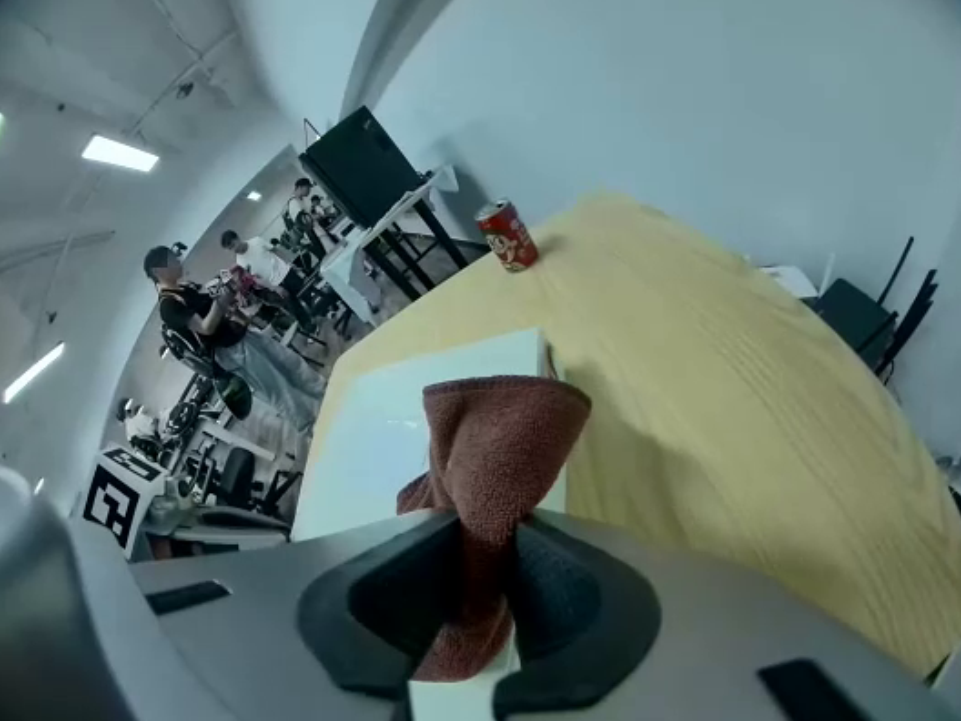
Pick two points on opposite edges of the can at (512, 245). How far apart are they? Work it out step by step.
Actual size ≈ 9.2 cm
Edges: (490, 205), (525, 269)
Size in pixels = √((525 − 490)² + (269 − 205)²) = 73 px
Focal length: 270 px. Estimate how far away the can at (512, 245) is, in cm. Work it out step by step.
Depth = focal length × actual size / size in pixels = 270 × 9.2 / 73 = 34.0 cm
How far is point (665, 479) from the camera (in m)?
0.146
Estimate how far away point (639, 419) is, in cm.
17.6
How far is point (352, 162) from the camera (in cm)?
104.2
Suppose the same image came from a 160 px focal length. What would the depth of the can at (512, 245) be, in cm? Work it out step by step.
Depth = focal length × actual size / size in pixels = 160 × 9.2 / 73 = 20.2 cm
